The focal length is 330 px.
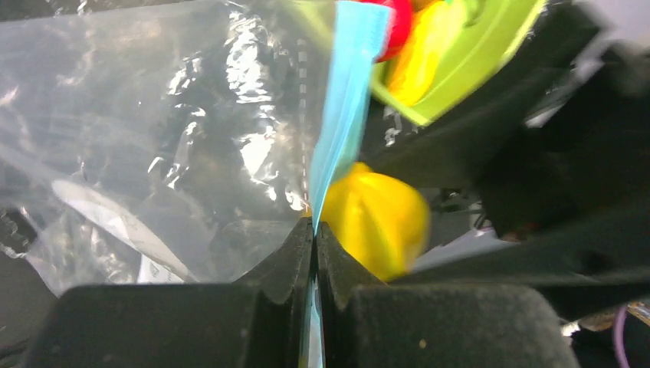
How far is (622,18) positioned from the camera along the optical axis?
51.4 centimetres

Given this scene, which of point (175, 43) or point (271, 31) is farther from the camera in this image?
point (271, 31)

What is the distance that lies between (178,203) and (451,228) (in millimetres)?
393

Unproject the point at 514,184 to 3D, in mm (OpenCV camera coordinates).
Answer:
(99, -1, 167)

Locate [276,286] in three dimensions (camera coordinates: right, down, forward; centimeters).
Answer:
(-1.0, 2.3, 7.6)

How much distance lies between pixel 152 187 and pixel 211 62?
0.129m

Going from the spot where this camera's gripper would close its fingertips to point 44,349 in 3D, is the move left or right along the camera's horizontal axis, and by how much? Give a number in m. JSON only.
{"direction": "left", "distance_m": 0.022}

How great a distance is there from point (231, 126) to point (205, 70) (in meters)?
0.055

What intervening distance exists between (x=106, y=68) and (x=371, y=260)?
269mm

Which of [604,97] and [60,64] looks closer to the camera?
[604,97]

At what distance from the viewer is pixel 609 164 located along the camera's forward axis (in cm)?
12.2

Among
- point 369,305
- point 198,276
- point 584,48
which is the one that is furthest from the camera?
point 198,276

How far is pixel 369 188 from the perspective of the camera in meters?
0.137

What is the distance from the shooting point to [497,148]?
0.172 metres

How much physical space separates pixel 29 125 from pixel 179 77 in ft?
0.395

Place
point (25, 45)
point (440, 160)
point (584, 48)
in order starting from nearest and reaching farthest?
point (584, 48)
point (440, 160)
point (25, 45)

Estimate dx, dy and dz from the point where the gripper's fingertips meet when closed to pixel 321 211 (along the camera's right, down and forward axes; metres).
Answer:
(0.003, -0.007, -0.009)

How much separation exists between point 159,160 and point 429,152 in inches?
9.71

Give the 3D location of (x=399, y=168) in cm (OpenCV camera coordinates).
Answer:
(4.2, -1.0, 17.3)

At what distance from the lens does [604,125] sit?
12.5cm

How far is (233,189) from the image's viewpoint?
34.4cm

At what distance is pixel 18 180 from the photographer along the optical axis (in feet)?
0.861

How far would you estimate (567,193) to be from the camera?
0.138m

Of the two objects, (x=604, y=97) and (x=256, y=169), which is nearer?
(x=604, y=97)

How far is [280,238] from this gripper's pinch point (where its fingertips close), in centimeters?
24.2

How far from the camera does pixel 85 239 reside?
294 millimetres

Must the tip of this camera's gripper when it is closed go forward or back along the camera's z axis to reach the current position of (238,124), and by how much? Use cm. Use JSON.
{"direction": "forward", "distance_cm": 18.0}
